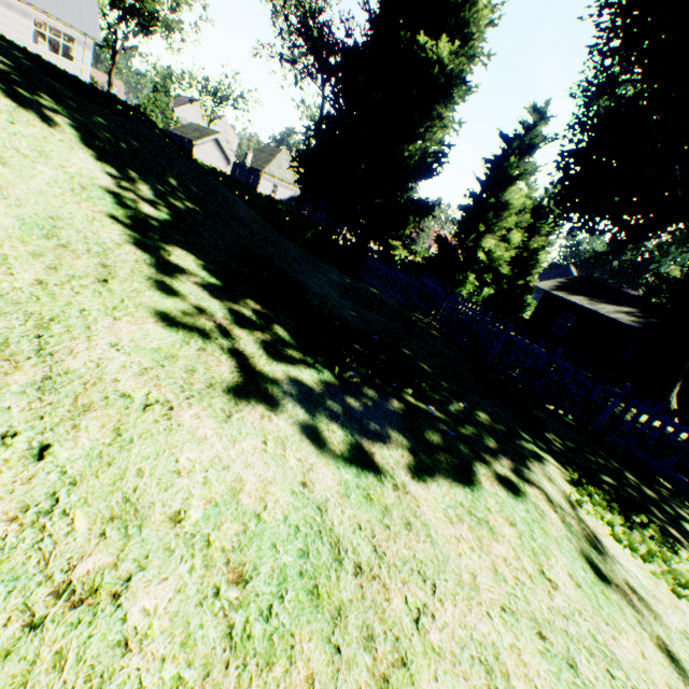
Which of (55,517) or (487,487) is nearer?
(55,517)

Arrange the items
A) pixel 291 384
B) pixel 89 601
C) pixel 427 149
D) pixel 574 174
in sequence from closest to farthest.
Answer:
pixel 89 601
pixel 291 384
pixel 574 174
pixel 427 149

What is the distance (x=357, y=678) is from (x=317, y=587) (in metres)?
0.31

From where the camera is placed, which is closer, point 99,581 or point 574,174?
point 99,581

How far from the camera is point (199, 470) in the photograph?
1556mm

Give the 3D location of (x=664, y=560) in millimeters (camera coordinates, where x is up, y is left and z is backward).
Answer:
(-2107, -3127, -3363)

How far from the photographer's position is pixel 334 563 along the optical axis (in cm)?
155

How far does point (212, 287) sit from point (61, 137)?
2.78 m

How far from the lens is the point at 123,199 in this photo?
3908mm

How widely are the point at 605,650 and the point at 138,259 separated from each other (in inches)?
163

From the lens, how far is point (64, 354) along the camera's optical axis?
5.77 ft

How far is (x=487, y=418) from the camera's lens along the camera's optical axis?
4.31 meters

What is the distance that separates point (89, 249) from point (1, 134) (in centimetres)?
177

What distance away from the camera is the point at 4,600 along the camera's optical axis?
0.93m

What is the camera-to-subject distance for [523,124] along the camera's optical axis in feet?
91.3

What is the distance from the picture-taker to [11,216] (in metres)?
2.50

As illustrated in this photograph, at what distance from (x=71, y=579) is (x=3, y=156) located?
12.4 ft

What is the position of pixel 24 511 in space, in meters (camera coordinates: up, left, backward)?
(-0.54, 1.04, -1.12)

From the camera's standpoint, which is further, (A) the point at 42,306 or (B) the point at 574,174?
(B) the point at 574,174

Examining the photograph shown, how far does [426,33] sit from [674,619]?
33130mm

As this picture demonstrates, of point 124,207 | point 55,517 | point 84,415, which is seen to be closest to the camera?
point 55,517

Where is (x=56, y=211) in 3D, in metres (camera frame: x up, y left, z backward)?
(1.13, 2.45, -2.93)

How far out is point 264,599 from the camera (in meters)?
1.27
